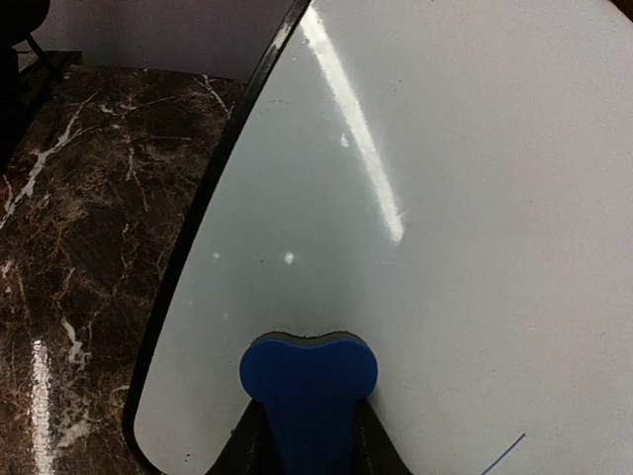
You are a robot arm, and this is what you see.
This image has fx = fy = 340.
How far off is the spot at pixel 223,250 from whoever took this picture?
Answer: ~4.0 inches
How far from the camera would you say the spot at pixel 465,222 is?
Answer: ~4.0 inches
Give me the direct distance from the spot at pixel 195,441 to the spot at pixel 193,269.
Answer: ~2.6 inches
